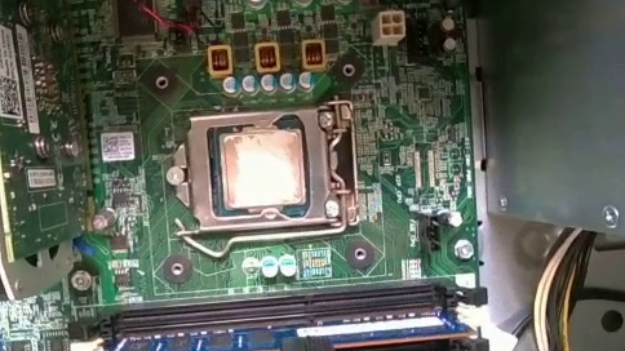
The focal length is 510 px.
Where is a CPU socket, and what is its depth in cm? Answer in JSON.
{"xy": [253, 172], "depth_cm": 20.2}
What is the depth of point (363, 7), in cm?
20.2
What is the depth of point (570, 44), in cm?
15.8
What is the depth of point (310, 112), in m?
0.202
